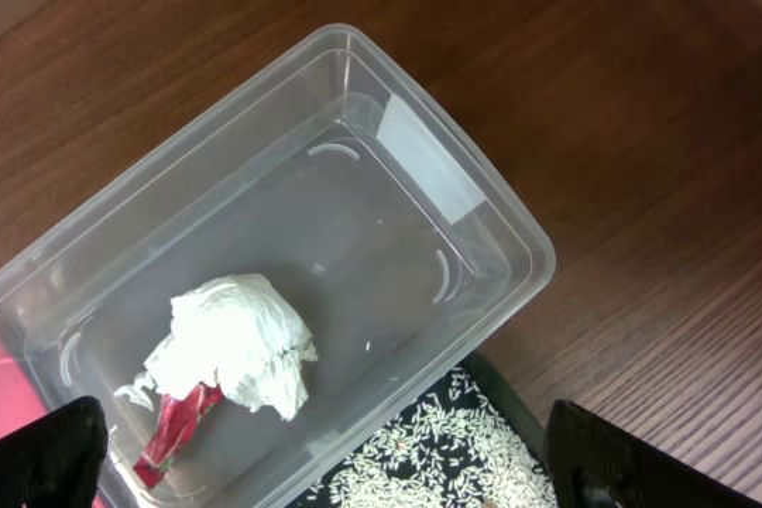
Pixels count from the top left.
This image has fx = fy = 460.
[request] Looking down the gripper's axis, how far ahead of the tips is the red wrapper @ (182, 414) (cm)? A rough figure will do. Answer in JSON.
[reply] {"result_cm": 16}
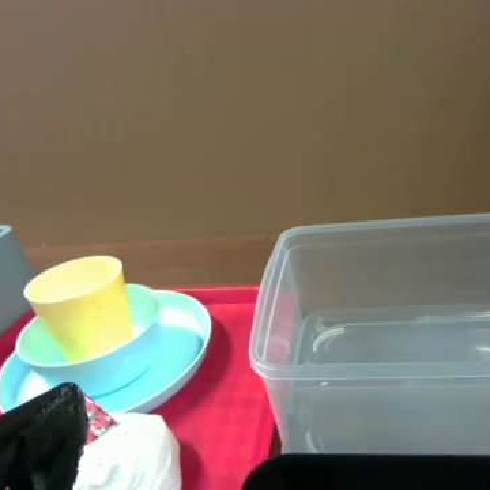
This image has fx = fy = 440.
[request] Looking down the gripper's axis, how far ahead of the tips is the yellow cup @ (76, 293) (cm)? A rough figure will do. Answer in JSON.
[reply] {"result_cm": 23}
